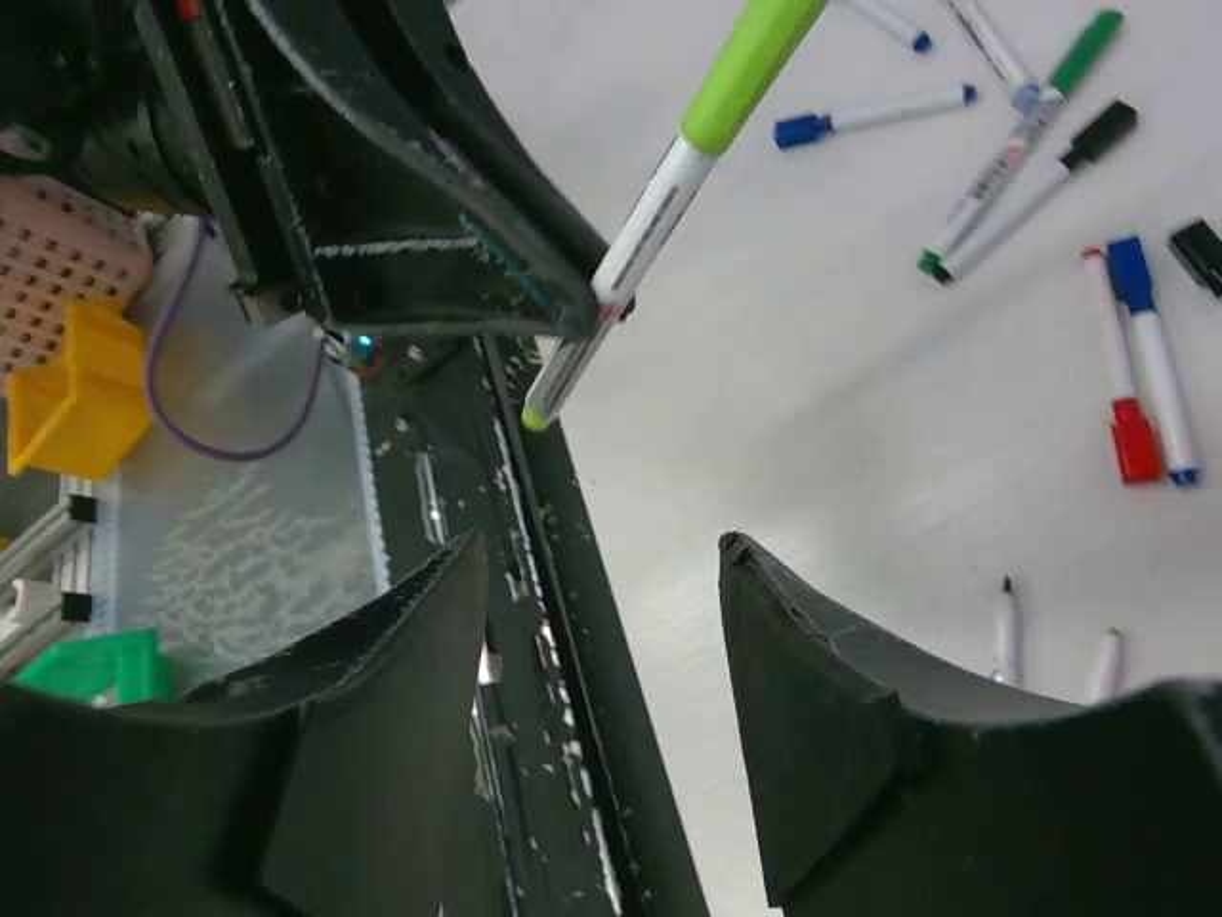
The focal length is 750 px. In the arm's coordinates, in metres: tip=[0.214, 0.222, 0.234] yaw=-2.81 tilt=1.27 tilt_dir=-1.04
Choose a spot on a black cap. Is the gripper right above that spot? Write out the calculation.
Black cap: pixel (1198, 247)
Where the gripper would land: (870, 637)
Gap right in the image ≈ 0.147 m
Gap up in the image ≈ 0.144 m
Image right, in the arm's axes = (cos(yaw), sin(yaw)) = (cos(-2.81), sin(-2.81)) = (-0.946, -0.326)
Image up, in the arm's axes = (-sin(yaw), cos(yaw)) = (0.326, -0.946)
Move = gap right * image right + gap up * image up = 0.147 * (-0.946, -0.326) + 0.144 * (0.326, -0.946) = (-0.092, -0.184) m
Goal = tip + move = (0.214, 0.222) + (-0.092, -0.184) = (0.122, 0.038) m
Length of the move = sqrt((-0.092)^2 + (-0.184)^2) = 0.206 m
Lined up (within 0.02 m)? 0.206 >= 0.02, so no
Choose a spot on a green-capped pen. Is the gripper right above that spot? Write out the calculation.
Green-capped pen: pixel (770, 27)
Where the gripper would land: (870, 637)
Gap right in the image ≈ 0.052 m, ignoring height (the point only appears left of the landing spot because of the viewpoint)
Gap up in the image ≈ 0.077 m
Image right, in the arm's axes = (cos(yaw), sin(yaw)) = (cos(-2.81), sin(-2.81)) = (-0.946, -0.326)
Image up, in the arm's axes = (-sin(yaw), cos(yaw)) = (0.326, -0.946)
Move = gap right * image right + gap up * image up = 0.052 * (-0.946, -0.326) + 0.077 * (0.326, -0.946) = (-0.024, -0.090) m
Goal = tip + move = (0.214, 0.222) + (-0.024, -0.090) = (0.190, 0.132) m
Length of the move = sqrt((-0.024)^2 + (-0.090)^2) = 0.093 m
Lined up (within 0.02 m)? 0.093 >= 0.02, so no
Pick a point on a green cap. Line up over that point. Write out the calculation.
Green cap: pixel (1093, 42)
Where the gripper would land: (870, 637)
Gap right in the image ≈ 0.132 m
Gap up in the image ≈ 0.261 m
Image right, in the arm's axes = (cos(yaw), sin(yaw)) = (cos(-2.81), sin(-2.81)) = (-0.946, -0.326)
Image up, in the arm's axes = (-sin(yaw), cos(yaw)) = (0.326, -0.946)
Move = gap right * image right + gap up * image up = 0.132 * (-0.946, -0.326) + 0.261 * (0.326, -0.946) = (-0.040, -0.290) m
Goal = tip + move = (0.214, 0.222) + (-0.040, -0.290) = (0.174, -0.068) m
Length of the move = sqrt((-0.040)^2 + (-0.290)^2) = 0.293 m
Already lined up (within 0.02 m)? 0.293 >= 0.02, so no
